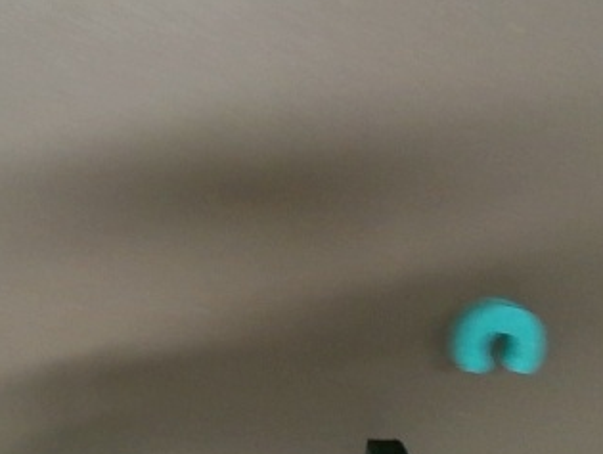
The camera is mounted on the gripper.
The camera sees the point at (334, 29) at a depth of 20.7 cm.
The camera sees the point at (44, 313) at a depth of 21.3 cm.
The camera sees the point at (188, 453) at a depth of 23.0 cm.
The camera sees the point at (219, 215) at a depth of 21.4 cm.
The camera sees the point at (14, 311) at a depth of 21.2 cm.
The camera sees the point at (154, 106) at a depth of 20.5 cm.
